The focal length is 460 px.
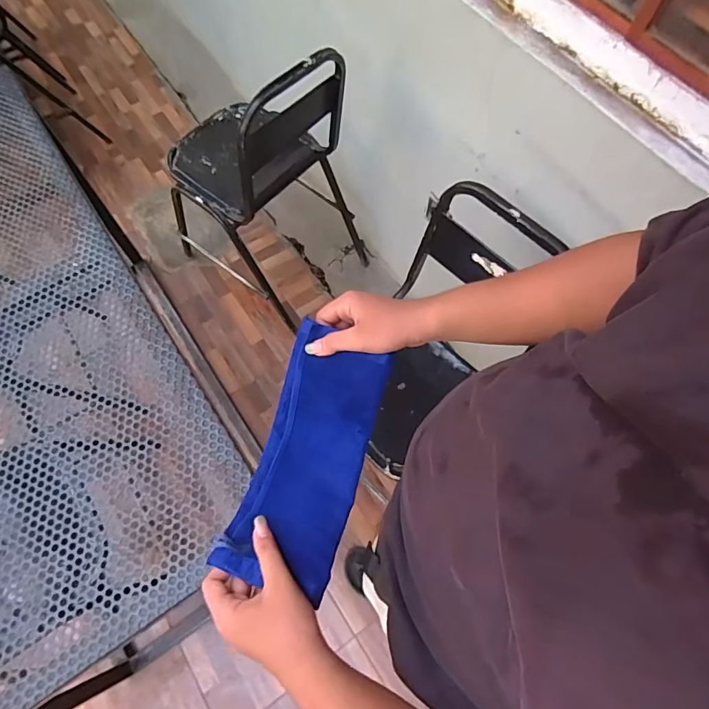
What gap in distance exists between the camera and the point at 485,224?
31.68 inches

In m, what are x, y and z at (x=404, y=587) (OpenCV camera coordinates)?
(0.046, 0.216, 0.425)

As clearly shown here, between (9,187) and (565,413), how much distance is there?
1.10 meters

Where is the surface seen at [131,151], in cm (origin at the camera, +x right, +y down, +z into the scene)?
(-90.5, -82.5, 186.2)

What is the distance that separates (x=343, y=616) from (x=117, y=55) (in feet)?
8.02

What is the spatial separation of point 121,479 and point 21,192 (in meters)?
0.63

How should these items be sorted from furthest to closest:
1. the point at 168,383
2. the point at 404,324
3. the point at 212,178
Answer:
the point at 212,178 → the point at 168,383 → the point at 404,324

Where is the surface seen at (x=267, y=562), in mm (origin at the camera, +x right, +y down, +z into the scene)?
(-83, 199, 439)

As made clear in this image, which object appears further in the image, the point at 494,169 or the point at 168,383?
the point at 494,169

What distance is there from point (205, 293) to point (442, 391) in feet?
3.21

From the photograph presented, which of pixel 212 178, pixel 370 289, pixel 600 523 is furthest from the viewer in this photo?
pixel 370 289

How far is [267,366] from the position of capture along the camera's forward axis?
4.942ft

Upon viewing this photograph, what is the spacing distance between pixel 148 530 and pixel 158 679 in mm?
796

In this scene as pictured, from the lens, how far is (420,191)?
4.723ft

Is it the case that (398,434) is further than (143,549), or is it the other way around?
(398,434)

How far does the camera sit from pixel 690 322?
0.682 feet

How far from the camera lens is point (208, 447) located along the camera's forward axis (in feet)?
2.27

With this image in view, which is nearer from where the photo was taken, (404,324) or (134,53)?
(404,324)

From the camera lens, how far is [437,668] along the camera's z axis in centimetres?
38.5

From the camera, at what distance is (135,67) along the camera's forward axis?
202.8cm

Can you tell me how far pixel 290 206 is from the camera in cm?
164.0

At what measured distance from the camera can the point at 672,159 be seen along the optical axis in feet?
2.13

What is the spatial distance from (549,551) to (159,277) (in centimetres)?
164.9
